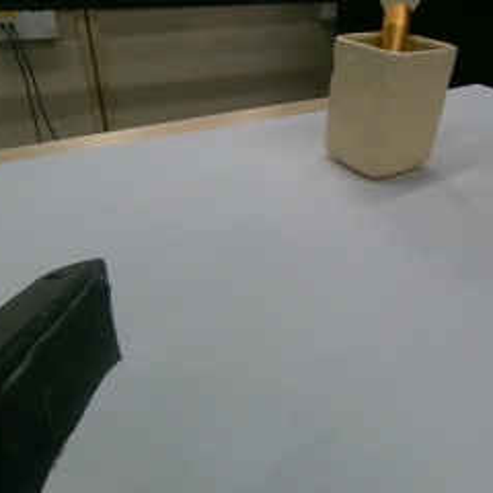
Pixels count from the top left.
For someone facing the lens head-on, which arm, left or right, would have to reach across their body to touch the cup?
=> right
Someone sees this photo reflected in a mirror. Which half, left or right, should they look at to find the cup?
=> left
